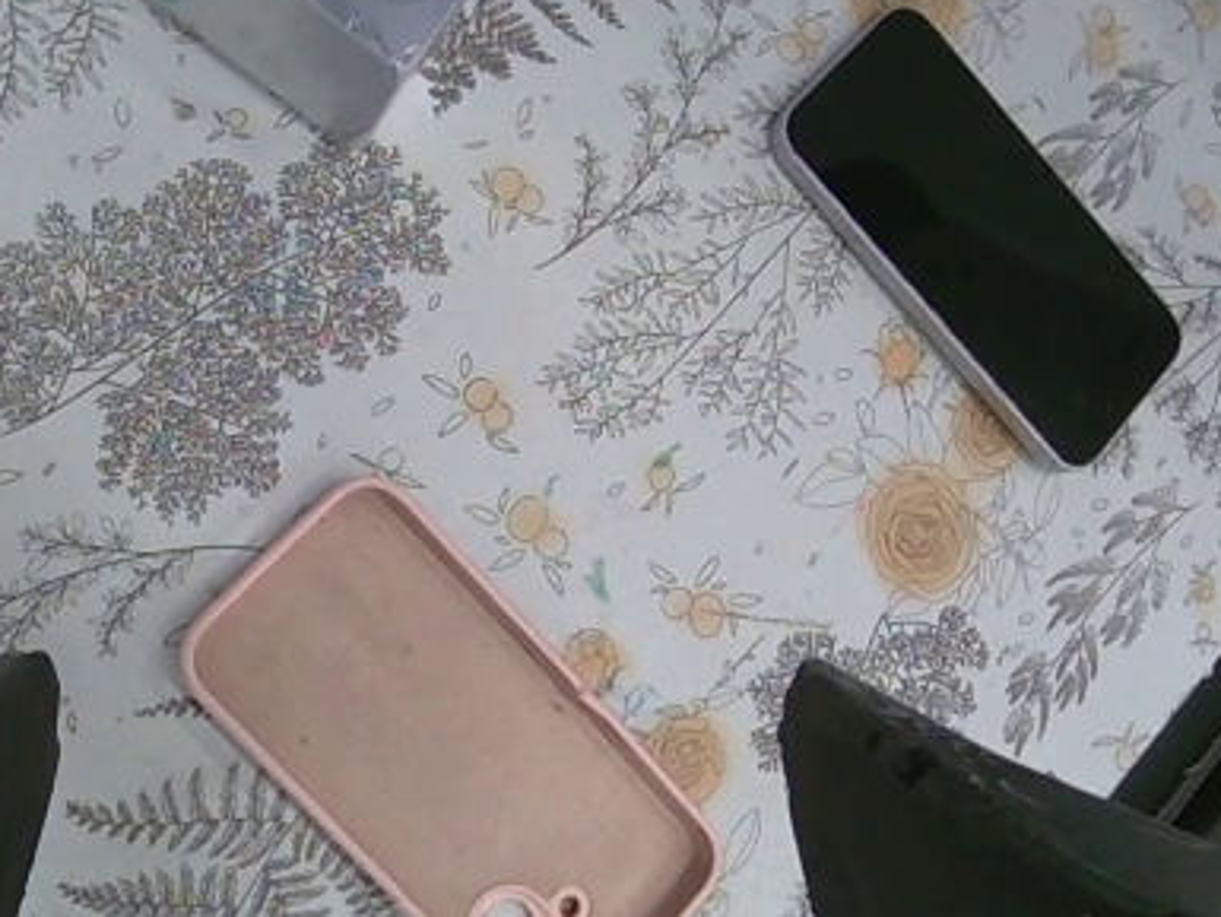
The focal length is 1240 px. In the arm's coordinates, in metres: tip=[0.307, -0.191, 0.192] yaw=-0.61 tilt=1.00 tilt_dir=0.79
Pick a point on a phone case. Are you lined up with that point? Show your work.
Phone case: at (369, 671)
Going straight down, the gripper lands at: (238, 672)
Error right in the picture ≈ 0.034 m
Error up in the picture ≈ 0.000 m
Picture right, in the arm's axes = (cos(yaw), sin(yaw)) = (cos(-0.61), sin(-0.61)) = (0.820, -0.573)
Picture up, in the arm's axes = (-sin(yaw), cos(yaw)) = (0.573, 0.820)
Move = error right · picture right + error up · picture up = 0.034 · (0.820, -0.573) + 0.000 · (0.573, 0.820) = (0.028, -0.019) m
Target = tip + move = (0.307, -0.191) + (0.028, -0.019) = (0.335, -0.210) m
Length of the move = √(0.028² + (-0.019)²) = 0.034 m
Lined up (within 0.02 m)? 0.034 ≥ 0.02, so no
